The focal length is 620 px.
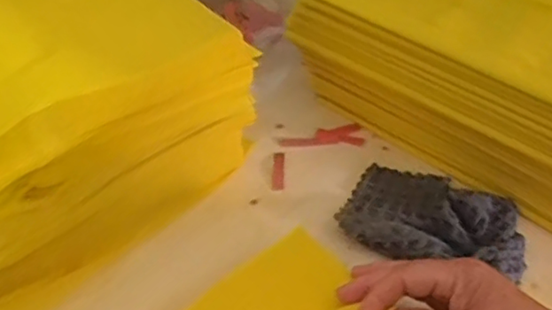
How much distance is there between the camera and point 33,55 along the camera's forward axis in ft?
1.42

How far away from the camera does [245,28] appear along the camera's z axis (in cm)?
71.2

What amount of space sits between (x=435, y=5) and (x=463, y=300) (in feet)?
0.81

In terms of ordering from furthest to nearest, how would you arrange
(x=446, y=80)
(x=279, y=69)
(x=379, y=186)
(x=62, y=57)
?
(x=279, y=69) > (x=379, y=186) > (x=446, y=80) > (x=62, y=57)

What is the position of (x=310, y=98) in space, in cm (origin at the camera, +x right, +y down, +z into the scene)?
(3.5, -5.6, 62.4)

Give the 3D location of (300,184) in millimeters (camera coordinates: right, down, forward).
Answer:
(22, 26, 544)

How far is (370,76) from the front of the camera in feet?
1.74

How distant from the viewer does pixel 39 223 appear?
439mm

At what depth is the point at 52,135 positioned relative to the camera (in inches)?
15.54

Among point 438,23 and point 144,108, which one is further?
point 438,23

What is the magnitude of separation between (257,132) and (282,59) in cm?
8.4

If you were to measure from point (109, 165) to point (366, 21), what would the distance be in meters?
0.22

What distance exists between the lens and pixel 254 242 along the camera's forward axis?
0.49 meters

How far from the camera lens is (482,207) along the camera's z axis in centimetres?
48.2

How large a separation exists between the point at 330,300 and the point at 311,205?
130mm

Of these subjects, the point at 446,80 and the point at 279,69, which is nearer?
the point at 446,80

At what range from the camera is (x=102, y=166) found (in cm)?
44.4

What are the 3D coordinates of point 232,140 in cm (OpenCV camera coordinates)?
(-3.6, -1.2, 54.2)

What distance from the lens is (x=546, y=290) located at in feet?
1.50

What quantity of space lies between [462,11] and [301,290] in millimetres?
254

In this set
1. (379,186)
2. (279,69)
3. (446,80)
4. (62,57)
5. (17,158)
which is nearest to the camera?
(17,158)

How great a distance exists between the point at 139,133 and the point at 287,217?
0.465 ft

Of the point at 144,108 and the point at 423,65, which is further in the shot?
the point at 423,65
